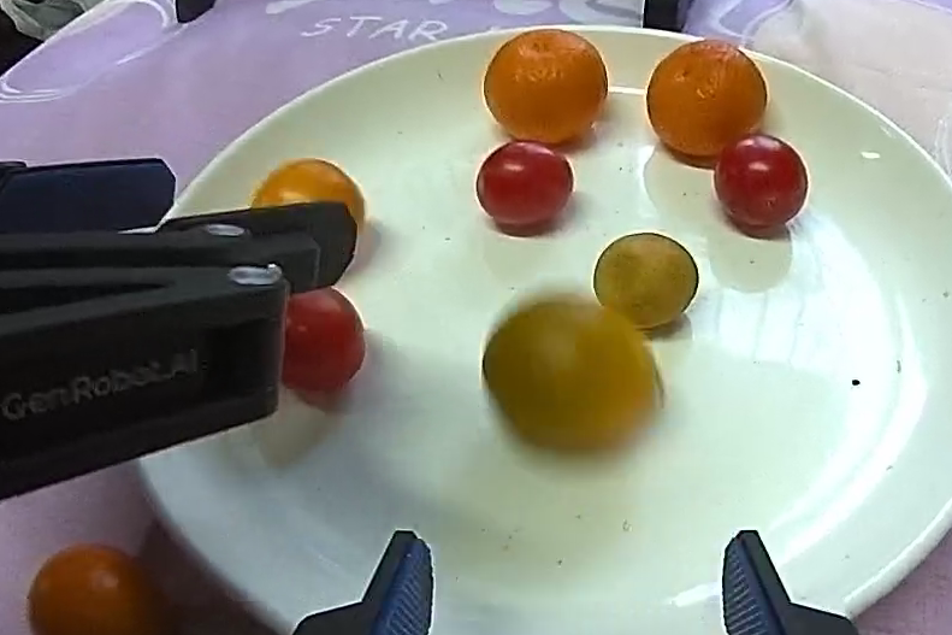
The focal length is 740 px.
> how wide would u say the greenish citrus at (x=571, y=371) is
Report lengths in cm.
Around 4.5 cm across.
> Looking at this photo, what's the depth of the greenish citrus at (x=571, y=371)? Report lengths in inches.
Roughly 6.8 in from the viewpoint.
